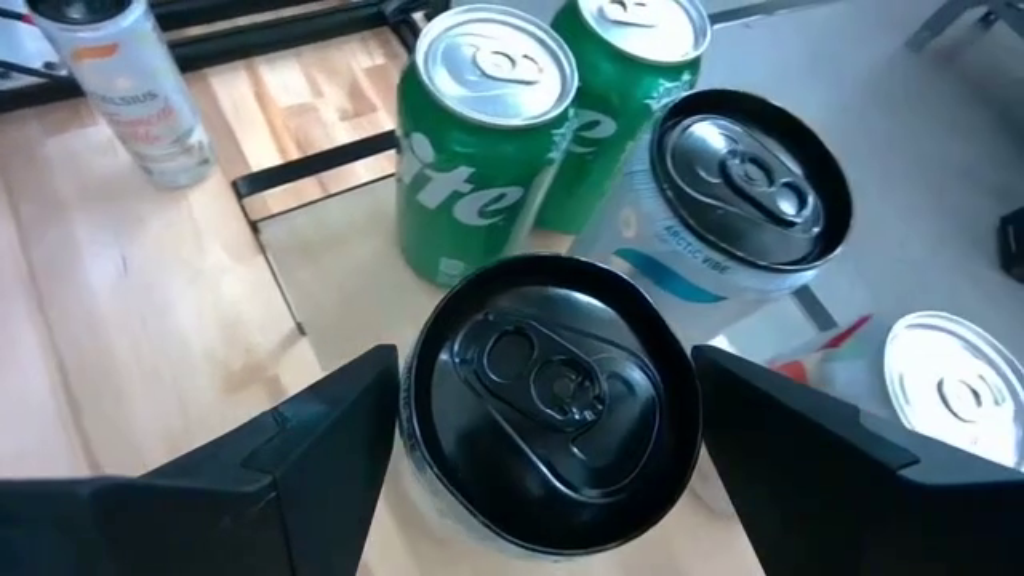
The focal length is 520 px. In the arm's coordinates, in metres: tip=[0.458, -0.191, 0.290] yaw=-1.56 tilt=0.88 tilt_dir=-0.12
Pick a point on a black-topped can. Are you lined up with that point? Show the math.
Black-topped can: pixel (552, 402)
Spot straight below the gripper: (559, 372)
Gap right in the image ≈ -0.005 m
Gap up in the image ≈ -0.012 m
Image right, in the arm's axes = (cos(yaw), sin(yaw)) = (cos(-1.56), sin(-1.56)) = (0.011, -1.000)
Image up, in the arm's axes = (-sin(yaw), cos(yaw)) = (1.000, 0.011)
Move = gap right * image right + gap up * image up = -0.005 * (0.011, -1.000) + (-0.012) * (1.000, 0.011) = (-0.012, 0.005) m
Goal = tip + move = (0.458, -0.191) + (-0.012, 0.005) = (0.446, -0.186) m
Distance to move = sqrt((-0.012)^2 + 0.005^2) = 0.013 m
Lined up (within 0.02 m)? 0.013 < 0.02, so yes
